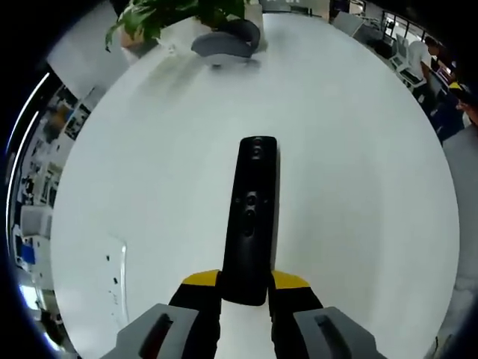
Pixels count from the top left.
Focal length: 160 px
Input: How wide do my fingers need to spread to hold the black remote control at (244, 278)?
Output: About 3.5 cm
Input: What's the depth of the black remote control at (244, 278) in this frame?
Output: About 10.2 cm
